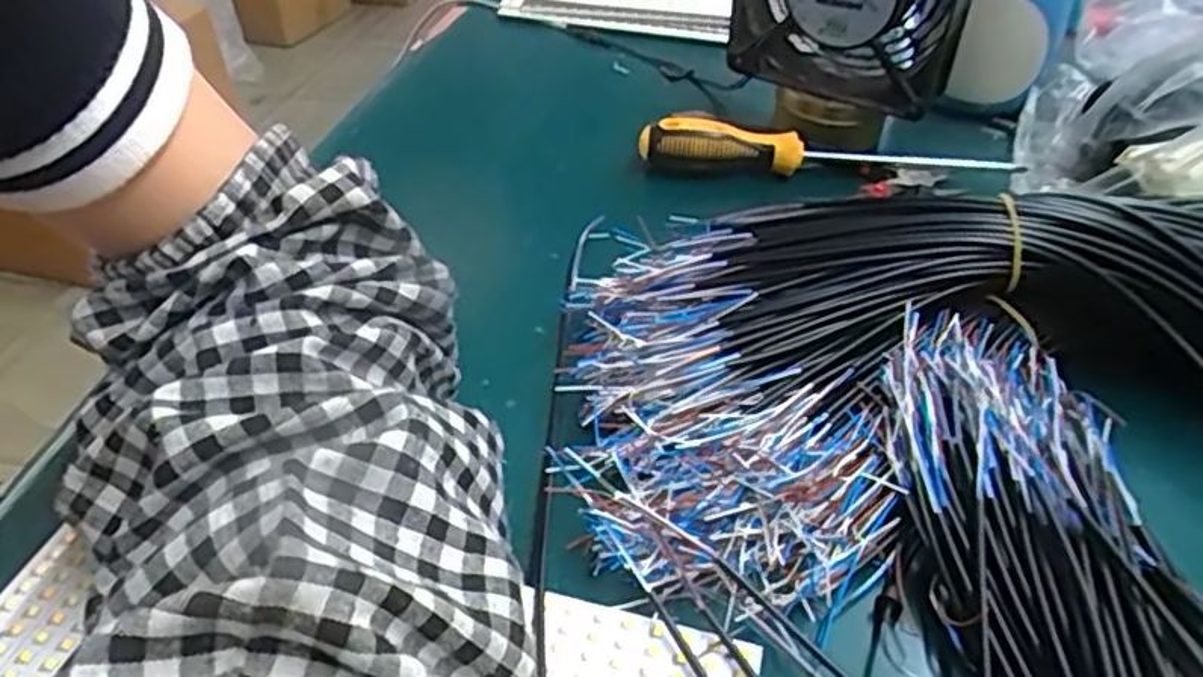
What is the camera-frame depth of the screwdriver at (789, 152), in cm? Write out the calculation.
Edge pixels: (638, 154), (1015, 163)
Real span parallel to the image plane ~ 20.7 cm
Span in the image = sqrt((1015 - 638)**2 + (163 - 154)**2) = 377 px
Focal length ~ 880 px
Depth = focal length * real span / span in the image = 880 * 20.7 / 377 = 48.3 cm
